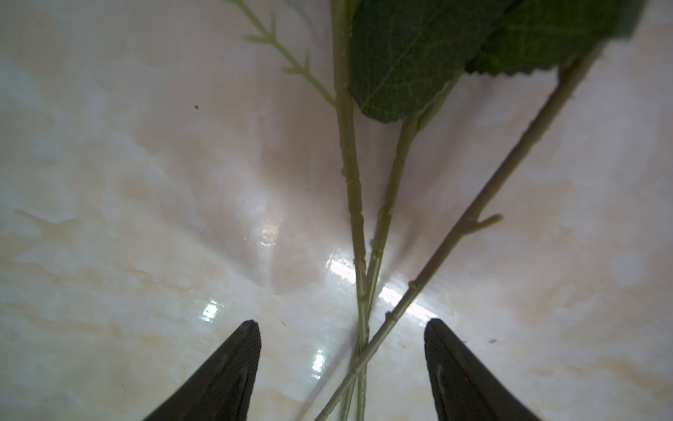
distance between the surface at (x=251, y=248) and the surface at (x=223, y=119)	49 millimetres
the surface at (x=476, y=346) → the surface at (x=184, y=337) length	149 millimetres
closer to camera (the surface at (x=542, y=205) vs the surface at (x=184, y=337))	The surface at (x=542, y=205)
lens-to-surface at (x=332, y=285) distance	106 millimetres
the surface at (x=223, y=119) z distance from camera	83 millimetres
